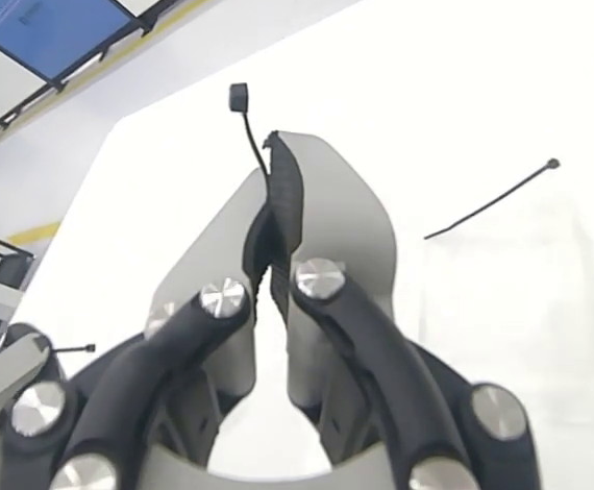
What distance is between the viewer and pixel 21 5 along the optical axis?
277.7cm

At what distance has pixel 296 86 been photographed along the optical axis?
478 millimetres

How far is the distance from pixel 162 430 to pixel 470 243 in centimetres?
25.7

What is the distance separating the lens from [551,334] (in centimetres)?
24.9

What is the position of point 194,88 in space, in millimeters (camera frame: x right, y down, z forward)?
(-140, -225, 635)

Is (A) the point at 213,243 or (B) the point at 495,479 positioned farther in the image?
(A) the point at 213,243

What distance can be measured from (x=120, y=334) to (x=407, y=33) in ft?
1.328

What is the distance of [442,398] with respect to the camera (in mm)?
72

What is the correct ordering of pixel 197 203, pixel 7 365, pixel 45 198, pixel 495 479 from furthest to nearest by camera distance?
pixel 45 198 → pixel 197 203 → pixel 7 365 → pixel 495 479

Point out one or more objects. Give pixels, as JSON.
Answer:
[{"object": "loose tie", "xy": [493, 202]}, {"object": "black zip tie", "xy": [244, 112]}]

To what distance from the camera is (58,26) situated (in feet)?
9.429

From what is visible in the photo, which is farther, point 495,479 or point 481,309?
point 481,309

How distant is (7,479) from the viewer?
0.065m

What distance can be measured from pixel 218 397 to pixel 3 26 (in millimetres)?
3806

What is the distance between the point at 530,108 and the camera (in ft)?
0.997

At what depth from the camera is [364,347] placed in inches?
3.05

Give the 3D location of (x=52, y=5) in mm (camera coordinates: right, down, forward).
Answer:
(-1544, -1532, 2735)

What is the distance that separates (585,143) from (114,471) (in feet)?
0.985
